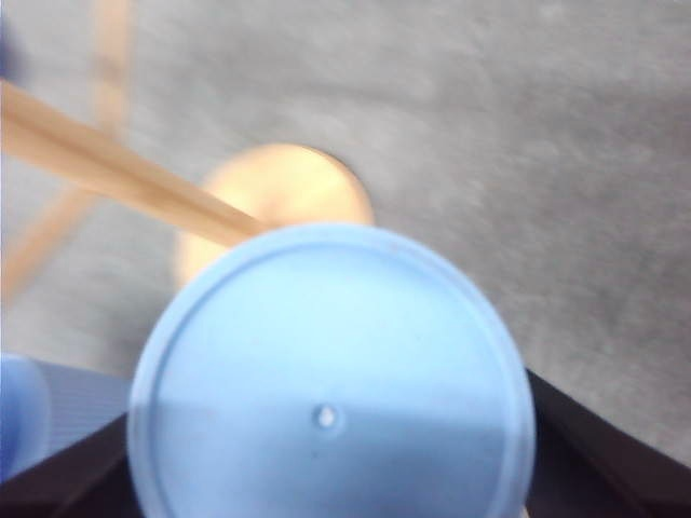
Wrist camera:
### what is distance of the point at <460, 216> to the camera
28.0 centimetres

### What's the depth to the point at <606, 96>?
26.3 centimetres

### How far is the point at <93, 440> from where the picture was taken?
8.4 centimetres

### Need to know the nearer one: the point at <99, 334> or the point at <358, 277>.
the point at <358, 277>

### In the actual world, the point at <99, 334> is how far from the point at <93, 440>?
32.7 centimetres

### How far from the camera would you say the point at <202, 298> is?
7.4 centimetres

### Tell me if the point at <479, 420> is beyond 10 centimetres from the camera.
nope

